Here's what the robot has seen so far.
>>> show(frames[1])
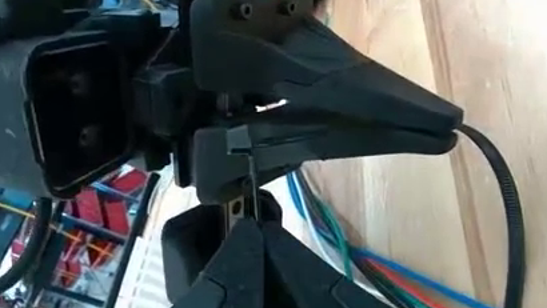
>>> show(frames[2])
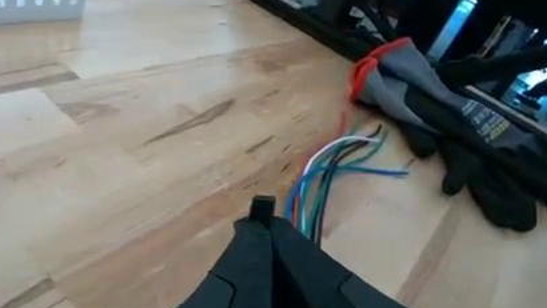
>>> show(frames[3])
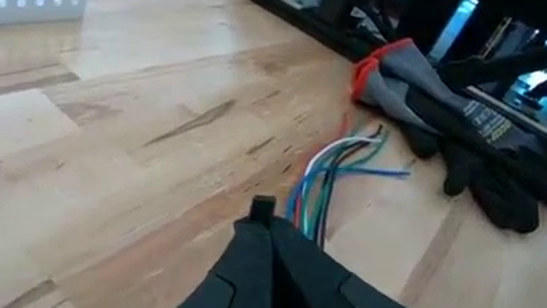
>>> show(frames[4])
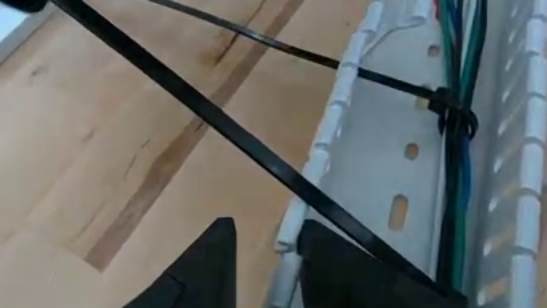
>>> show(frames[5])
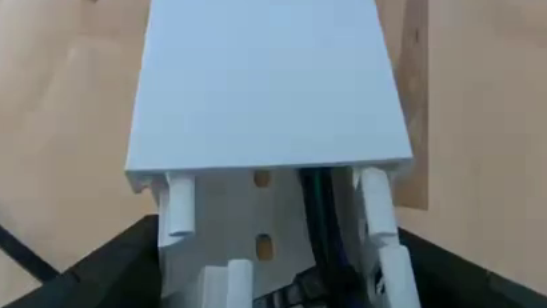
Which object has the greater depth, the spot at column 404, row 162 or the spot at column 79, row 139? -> the spot at column 79, row 139
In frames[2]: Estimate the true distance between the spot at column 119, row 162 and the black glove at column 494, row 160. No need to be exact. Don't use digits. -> three hundred six millimetres
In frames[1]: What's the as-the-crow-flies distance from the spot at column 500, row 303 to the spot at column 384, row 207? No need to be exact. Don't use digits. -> sixty-five millimetres
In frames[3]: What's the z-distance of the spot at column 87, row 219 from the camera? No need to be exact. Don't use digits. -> one hundred eighty-four millimetres
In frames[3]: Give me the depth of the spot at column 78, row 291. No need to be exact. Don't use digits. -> one hundred fifty-six millimetres
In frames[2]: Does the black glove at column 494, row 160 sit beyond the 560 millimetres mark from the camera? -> no
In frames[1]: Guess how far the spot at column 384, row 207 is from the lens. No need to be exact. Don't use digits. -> one hundred eighty-four millimetres
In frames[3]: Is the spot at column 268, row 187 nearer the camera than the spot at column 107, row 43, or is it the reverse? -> the spot at column 268, row 187
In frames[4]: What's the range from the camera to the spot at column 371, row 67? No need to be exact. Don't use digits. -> one hundred eighty millimetres
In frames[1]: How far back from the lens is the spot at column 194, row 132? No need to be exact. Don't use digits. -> one hundred forty-nine millimetres
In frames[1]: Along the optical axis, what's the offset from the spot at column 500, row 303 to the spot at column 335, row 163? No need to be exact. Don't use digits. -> one hundred twelve millimetres
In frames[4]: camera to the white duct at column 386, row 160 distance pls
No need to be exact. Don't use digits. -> one hundred fifty-eight millimetres
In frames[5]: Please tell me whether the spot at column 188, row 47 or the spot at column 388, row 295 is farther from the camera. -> the spot at column 188, row 47
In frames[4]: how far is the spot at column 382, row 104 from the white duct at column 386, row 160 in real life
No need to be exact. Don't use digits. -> twenty-four millimetres
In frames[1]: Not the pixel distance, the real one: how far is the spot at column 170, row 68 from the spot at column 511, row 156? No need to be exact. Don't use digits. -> one hundred thirteen millimetres
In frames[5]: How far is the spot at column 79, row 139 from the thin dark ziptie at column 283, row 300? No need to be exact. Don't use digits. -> seventy-two millimetres
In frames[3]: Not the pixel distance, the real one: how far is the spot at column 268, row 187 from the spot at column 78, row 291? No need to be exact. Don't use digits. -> one hundred twenty-seven millimetres
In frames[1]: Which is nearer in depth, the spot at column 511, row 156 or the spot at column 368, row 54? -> the spot at column 511, row 156
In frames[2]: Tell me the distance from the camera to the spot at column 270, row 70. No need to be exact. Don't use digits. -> four hundred millimetres
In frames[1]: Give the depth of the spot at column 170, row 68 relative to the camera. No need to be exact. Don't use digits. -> one hundred forty-four millimetres
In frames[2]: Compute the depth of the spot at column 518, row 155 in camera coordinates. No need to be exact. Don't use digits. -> four hundred millimetres
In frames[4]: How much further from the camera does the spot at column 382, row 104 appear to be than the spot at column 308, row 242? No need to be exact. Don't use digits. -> seventy-seven millimetres
